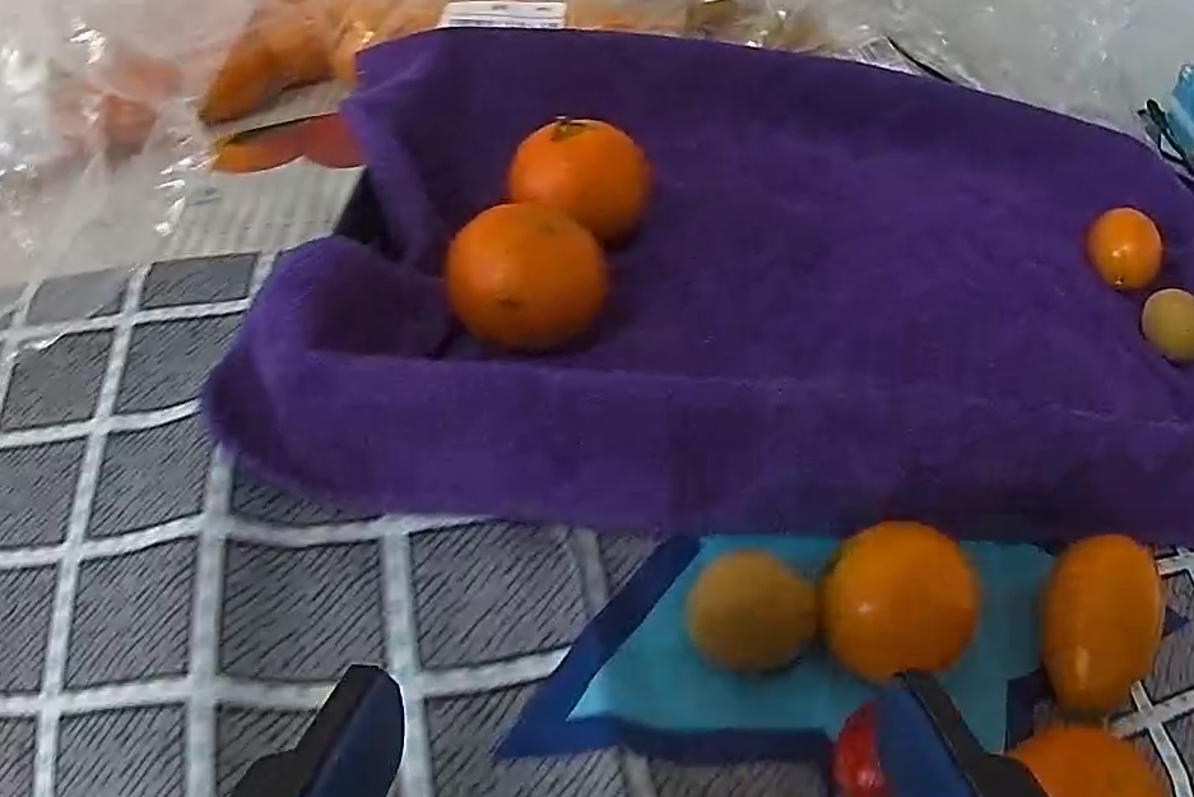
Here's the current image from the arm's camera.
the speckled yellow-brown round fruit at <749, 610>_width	2.6cm
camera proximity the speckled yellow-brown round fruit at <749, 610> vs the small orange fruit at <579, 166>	The speckled yellow-brown round fruit
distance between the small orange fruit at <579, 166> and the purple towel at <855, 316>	9.2cm
